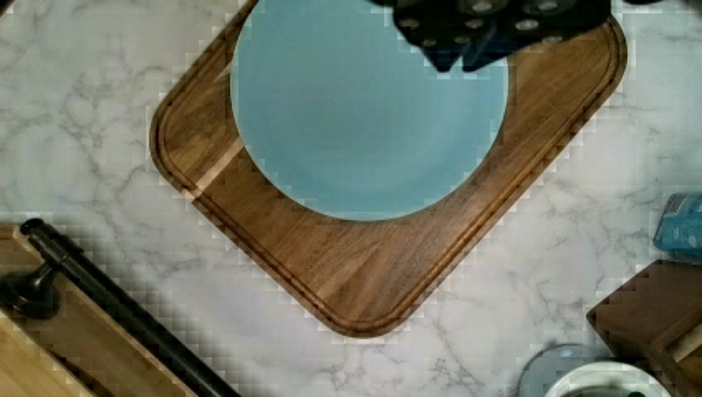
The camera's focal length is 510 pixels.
Check whether the distance from the camera to the point at (x=676, y=334) is below 600 mm. (yes/no)
Answer: Yes.
How far off is the teal plate located at (x=365, y=124) from whoever took this picture? Tell me briefly. If something is missing from the image, reply 'unknown'.
Answer: Approximately 479 mm.
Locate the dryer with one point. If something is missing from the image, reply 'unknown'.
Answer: unknown
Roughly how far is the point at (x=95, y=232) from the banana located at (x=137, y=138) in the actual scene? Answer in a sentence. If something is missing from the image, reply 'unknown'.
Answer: unknown
